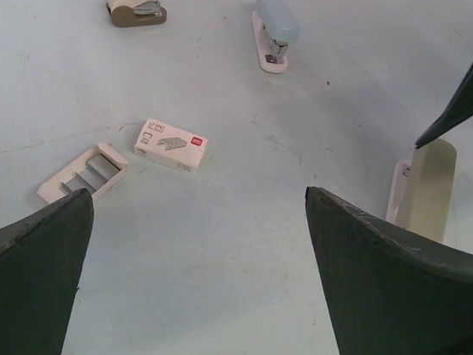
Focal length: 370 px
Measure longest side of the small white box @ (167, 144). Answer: 2.1in
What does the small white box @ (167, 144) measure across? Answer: 1.3in
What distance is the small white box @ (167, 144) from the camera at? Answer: 11.8in
